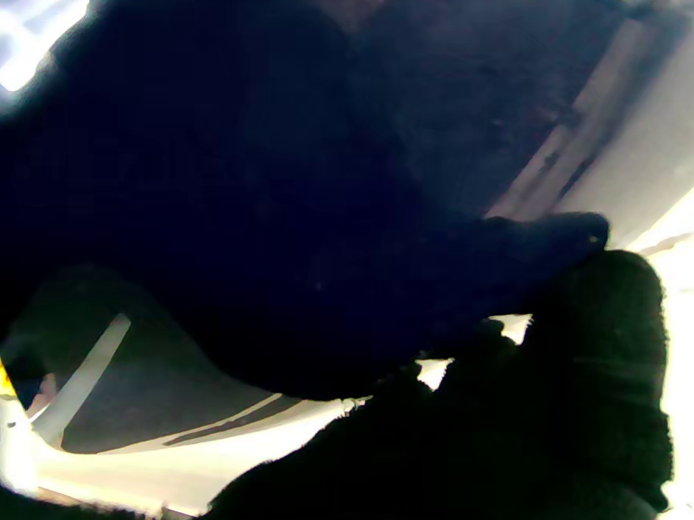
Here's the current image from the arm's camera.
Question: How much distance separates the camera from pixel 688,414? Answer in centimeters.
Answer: 17.7 centimeters from the camera.

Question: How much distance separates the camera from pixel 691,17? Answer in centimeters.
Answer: 8.3 centimeters from the camera.

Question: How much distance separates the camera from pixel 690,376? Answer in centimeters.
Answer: 16.2 centimeters from the camera.

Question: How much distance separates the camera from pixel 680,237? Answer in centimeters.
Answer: 11.9 centimeters from the camera.

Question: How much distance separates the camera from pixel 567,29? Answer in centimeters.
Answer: 8.3 centimeters from the camera.

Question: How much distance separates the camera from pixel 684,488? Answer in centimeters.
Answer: 21.8 centimeters from the camera.

